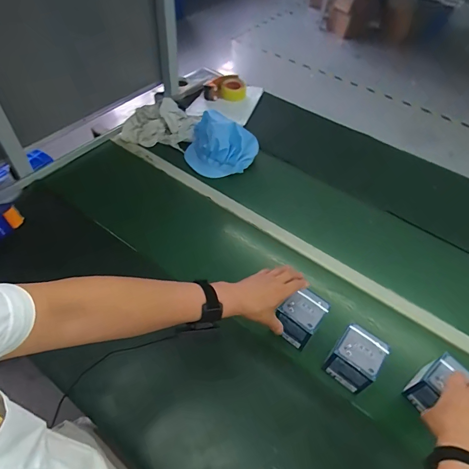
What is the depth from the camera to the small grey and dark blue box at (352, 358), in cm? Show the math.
Opposite edges: (373, 335), (340, 384)
True size across the view ≈ 11.2 cm
Size in pixels = √((373 − 340)² + (384 − 335)²) = 59 px
Focal length ≈ 340 px
Distance = focal length × true size ÷ size in pixels = 340 × 11.2 ÷ 59 = 64.5 cm
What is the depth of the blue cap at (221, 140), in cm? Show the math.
Opposite edges: (194, 128), (251, 164)
True size across the view ≈ 20.9 cm
Size in pixels = √((251 − 194)² + (164 − 128)²) = 67 px
Distance = focal length × true size ÷ size in pixels = 340 × 20.9 ÷ 67 = 106.1 cm
